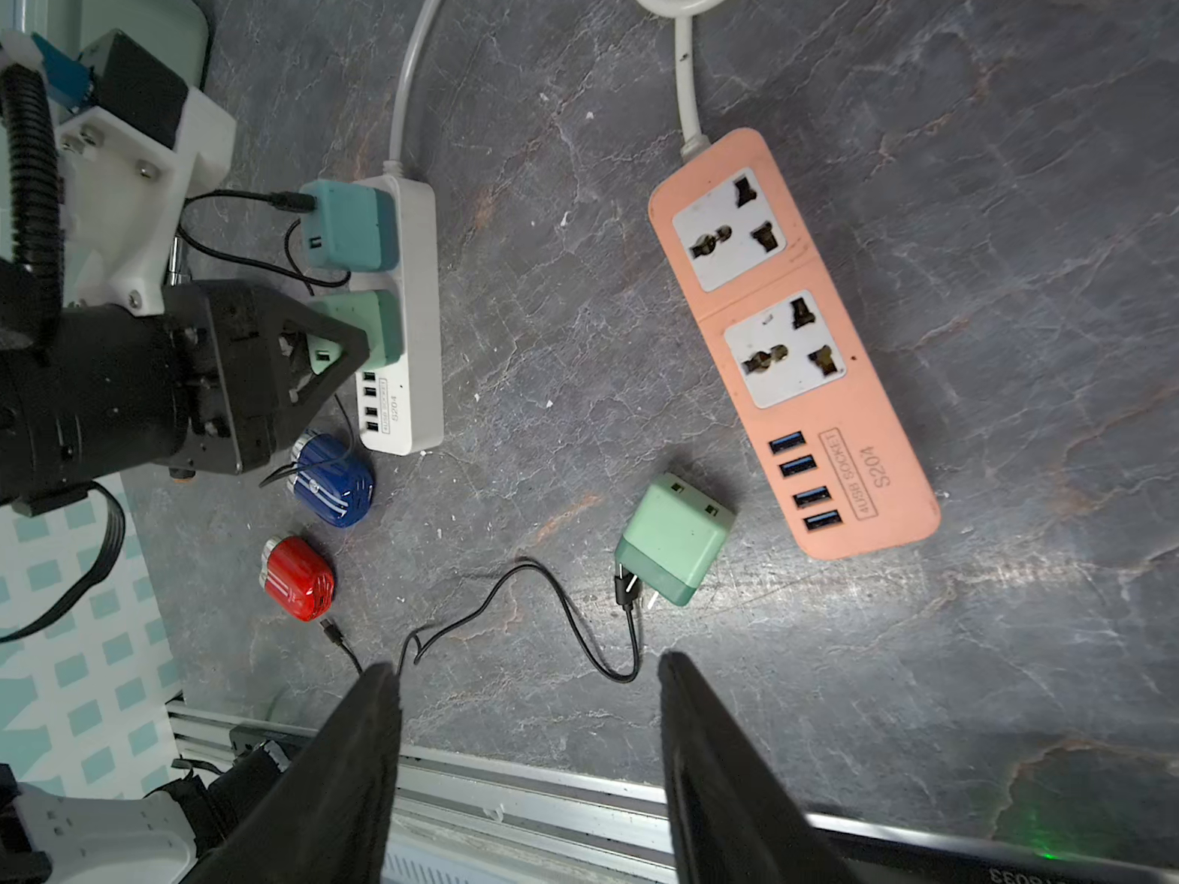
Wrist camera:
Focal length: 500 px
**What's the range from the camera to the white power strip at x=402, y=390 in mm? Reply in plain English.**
Seen from the camera, the white power strip at x=402, y=390 lies at a depth of 327mm.

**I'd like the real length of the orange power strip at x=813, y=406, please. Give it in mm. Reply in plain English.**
From one end to the other, the orange power strip at x=813, y=406 is roughly 159mm.

